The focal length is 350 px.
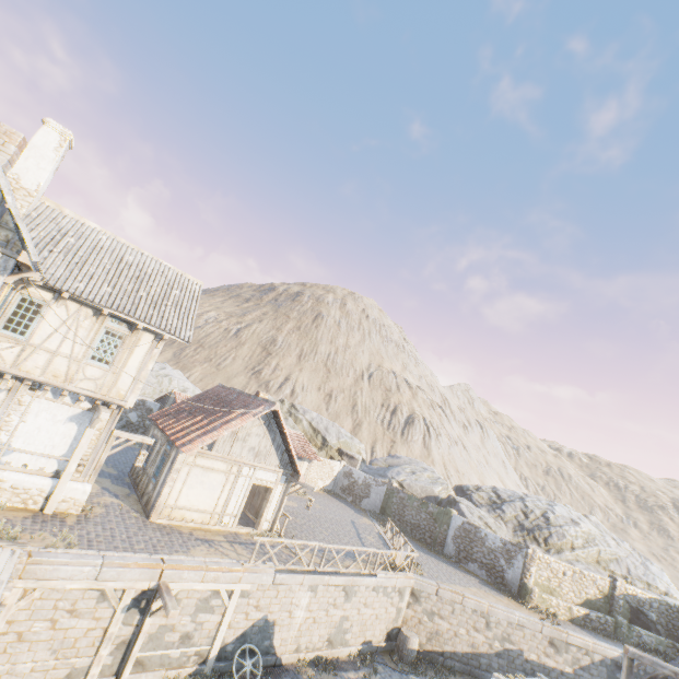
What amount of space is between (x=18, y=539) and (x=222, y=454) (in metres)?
6.96

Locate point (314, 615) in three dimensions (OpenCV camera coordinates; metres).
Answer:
(-1.05, 11.62, 14.60)

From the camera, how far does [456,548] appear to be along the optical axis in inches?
1010

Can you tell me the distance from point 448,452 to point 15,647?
207ft

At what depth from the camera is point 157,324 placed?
13368 mm

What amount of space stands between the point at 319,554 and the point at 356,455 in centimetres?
2083

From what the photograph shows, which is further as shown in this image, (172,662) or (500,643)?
(500,643)

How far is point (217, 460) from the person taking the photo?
15585 mm

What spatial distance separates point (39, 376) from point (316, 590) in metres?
13.3

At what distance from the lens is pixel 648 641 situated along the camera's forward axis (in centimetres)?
2110

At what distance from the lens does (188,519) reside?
14883mm

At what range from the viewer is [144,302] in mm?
13639

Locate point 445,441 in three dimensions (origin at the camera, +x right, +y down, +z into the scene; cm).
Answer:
(2020, 1949, 6621)

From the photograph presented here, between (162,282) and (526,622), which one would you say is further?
(526,622)

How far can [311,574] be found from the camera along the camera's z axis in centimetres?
1445

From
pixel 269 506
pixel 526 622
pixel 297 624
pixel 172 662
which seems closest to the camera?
pixel 172 662

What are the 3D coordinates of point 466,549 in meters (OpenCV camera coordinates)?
(9.20, 15.27, 25.13)

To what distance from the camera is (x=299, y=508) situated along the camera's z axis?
79.3 ft

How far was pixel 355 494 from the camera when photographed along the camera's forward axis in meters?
33.7

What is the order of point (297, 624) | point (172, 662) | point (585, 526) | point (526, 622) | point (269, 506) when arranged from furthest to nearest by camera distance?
point (585, 526), point (526, 622), point (269, 506), point (297, 624), point (172, 662)

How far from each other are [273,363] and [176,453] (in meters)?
54.0

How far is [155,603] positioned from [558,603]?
76.0ft

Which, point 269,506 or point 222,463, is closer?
point 222,463
